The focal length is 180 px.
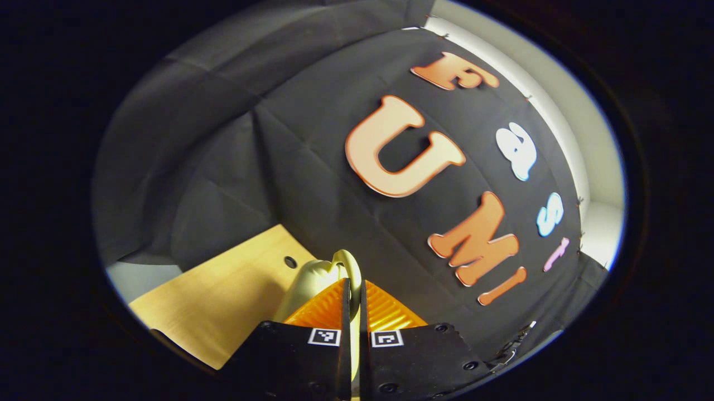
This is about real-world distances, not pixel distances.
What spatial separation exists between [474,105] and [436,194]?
44.5cm

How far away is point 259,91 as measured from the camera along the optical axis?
45.1 centimetres

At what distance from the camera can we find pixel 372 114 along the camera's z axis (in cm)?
55.0

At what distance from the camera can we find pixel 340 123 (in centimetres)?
57.1

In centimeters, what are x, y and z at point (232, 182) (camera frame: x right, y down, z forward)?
(-52.8, -10.3, 62.3)

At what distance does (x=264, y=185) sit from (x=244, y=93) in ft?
1.430

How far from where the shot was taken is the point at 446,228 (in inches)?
23.35

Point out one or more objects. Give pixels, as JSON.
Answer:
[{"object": "bright pale wall strip", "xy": [563, 111]}]

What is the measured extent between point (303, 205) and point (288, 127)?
0.351m

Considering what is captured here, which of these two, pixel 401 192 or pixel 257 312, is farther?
pixel 401 192

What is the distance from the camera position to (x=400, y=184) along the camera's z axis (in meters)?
0.581

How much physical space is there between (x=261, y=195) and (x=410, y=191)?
0.597 metres

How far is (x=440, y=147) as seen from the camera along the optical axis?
534mm

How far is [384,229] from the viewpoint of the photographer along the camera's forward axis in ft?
2.105

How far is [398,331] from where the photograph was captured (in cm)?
6.1

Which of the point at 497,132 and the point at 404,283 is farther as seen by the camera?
the point at 404,283

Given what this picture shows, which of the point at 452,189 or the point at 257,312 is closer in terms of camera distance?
the point at 257,312

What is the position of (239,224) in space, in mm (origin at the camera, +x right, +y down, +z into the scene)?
(-528, 107, 674)
